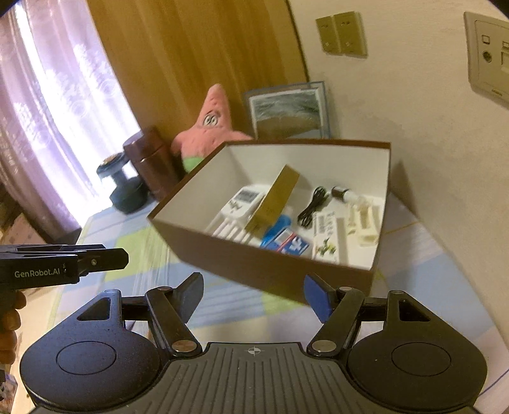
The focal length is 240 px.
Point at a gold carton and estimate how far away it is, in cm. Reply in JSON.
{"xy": [273, 199], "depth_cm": 39.5}
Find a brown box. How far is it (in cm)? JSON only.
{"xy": [254, 260], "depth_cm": 27.4}
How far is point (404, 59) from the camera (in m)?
0.224
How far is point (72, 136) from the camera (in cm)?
122.5
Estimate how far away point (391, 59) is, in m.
0.252
